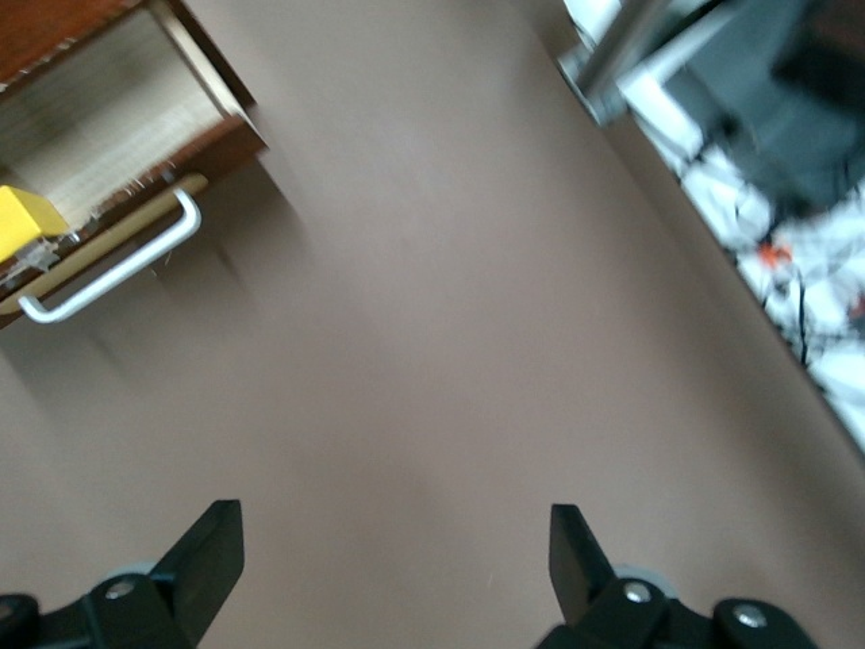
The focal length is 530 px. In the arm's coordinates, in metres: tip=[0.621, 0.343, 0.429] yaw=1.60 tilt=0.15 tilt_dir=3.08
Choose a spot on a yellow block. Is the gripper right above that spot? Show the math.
Yellow block: at (29, 215)
Spot straight below the gripper: (418, 393)
Error right in the image: about -0.287 m
Error up in the image: about 0.155 m
Image right, in the arm's axes = (cos(yaw), sin(yaw)) = (cos(1.60), sin(1.60)) = (-0.029, 1.000)
Image up, in the arm's axes = (-sin(yaw), cos(yaw)) = (-1.000, -0.029)
Move = error right * image right + error up * image up = -0.287 * (-0.029, 1.000) + 0.155 * (-1.000, -0.029) = (-0.147, -0.291) m
Target = tip + move = (0.621, 0.343) + (-0.147, -0.291) = (0.474, 0.052) m
Length of the move = sqrt((-0.147)^2 + (-0.291)^2) = 0.326 m
Lined up (within 0.02 m)? 0.326 >= 0.02, so no
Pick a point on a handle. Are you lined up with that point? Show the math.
Handle: at (184, 229)
Spot straight below the gripper: (418, 393)
Error right in the image: about -0.201 m
Error up in the image: about 0.159 m
Image right, in the arm's axes = (cos(yaw), sin(yaw)) = (cos(1.60), sin(1.60)) = (-0.029, 1.000)
Image up, in the arm's axes = (-sin(yaw), cos(yaw)) = (-1.000, -0.029)
Move = error right * image right + error up * image up = -0.201 * (-0.029, 1.000) + 0.159 * (-1.000, -0.029) = (-0.153, -0.206) m
Target = tip + move = (0.621, 0.343) + (-0.153, -0.206) = (0.468, 0.137) m
Length of the move = sqrt((-0.153)^2 + (-0.206)^2) = 0.257 m
Lined up (within 0.02 m)? 0.257 >= 0.02, so no
